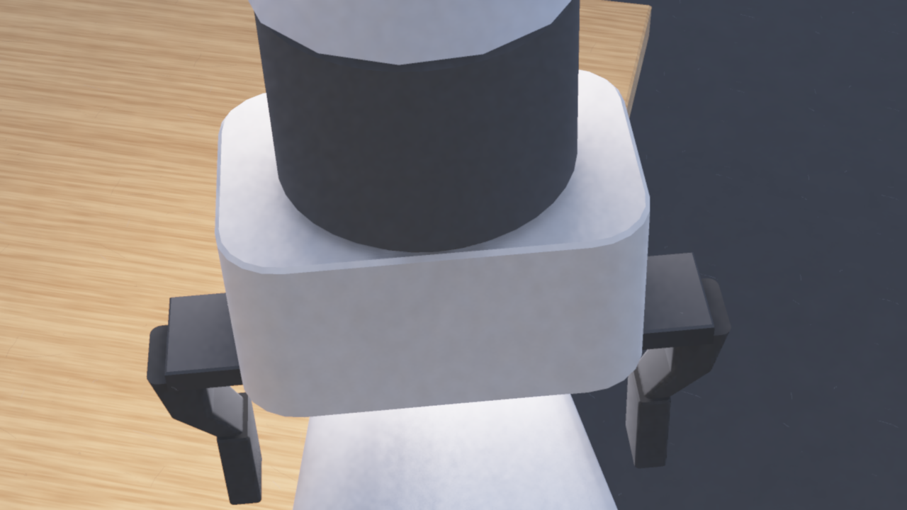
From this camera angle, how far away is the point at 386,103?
27.8cm

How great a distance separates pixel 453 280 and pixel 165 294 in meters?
0.705

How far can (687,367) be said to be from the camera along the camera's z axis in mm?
360

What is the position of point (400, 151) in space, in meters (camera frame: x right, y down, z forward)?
(-0.009, -0.018, 0.284)

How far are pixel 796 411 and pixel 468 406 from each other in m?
1.796

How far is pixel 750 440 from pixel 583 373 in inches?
70.03

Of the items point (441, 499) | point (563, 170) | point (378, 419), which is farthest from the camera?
point (378, 419)

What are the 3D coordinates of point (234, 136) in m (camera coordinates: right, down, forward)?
(-0.045, -0.024, 0.332)

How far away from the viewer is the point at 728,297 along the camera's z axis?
89.87 inches

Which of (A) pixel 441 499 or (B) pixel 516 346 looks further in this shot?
(A) pixel 441 499

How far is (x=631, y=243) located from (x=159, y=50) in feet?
3.118

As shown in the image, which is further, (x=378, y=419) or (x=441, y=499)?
(x=378, y=419)

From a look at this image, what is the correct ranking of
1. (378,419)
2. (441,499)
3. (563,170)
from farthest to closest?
(378,419)
(441,499)
(563,170)

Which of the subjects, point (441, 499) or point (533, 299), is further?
point (441, 499)

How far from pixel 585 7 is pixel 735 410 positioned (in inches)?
37.83

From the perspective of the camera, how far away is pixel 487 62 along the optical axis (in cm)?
27.5

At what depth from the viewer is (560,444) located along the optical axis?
0.370 metres

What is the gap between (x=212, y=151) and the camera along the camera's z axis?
43.70 inches

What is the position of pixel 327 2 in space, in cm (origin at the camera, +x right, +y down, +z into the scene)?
(-2.1, -4.1, 26.5)

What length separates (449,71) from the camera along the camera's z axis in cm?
27.3

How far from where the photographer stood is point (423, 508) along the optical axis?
13.44 inches

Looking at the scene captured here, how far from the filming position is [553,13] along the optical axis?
0.904ft

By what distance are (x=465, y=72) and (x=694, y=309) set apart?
0.327ft
